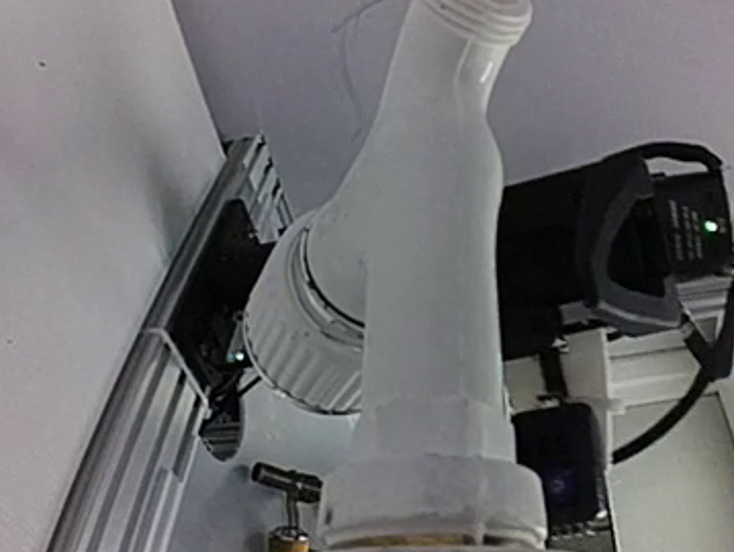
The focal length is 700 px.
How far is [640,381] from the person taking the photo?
5.866 m

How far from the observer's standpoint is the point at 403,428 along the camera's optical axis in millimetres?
80

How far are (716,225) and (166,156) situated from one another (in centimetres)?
45.5

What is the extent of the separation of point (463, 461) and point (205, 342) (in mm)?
520

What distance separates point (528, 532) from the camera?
0.250ft

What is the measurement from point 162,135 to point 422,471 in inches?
22.15

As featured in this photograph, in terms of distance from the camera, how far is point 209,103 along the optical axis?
715mm

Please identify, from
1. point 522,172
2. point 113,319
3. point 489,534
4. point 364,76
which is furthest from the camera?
point 522,172

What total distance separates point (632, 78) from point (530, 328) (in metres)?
0.479

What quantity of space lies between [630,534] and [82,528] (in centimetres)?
551.6

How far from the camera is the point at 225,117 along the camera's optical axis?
2.381 feet

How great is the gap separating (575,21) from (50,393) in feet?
1.818

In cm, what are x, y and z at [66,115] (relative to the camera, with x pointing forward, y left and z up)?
(44.5, 20.9, 10.9)

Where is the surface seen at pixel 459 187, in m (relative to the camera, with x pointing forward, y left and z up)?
(0.099, -0.013, 0.013)

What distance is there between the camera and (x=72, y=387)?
0.419m

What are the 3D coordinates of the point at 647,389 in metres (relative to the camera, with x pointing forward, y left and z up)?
(5.802, -2.480, -1.021)

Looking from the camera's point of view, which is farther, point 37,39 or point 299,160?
point 299,160

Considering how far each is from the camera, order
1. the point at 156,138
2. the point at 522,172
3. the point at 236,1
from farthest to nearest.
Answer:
the point at 522,172
the point at 236,1
the point at 156,138

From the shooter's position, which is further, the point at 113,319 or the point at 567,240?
the point at 113,319

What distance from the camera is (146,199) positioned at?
54.7 centimetres

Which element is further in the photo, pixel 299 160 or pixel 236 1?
pixel 299 160

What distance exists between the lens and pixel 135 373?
0.489 metres

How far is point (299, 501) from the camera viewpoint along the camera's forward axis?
0.718 metres
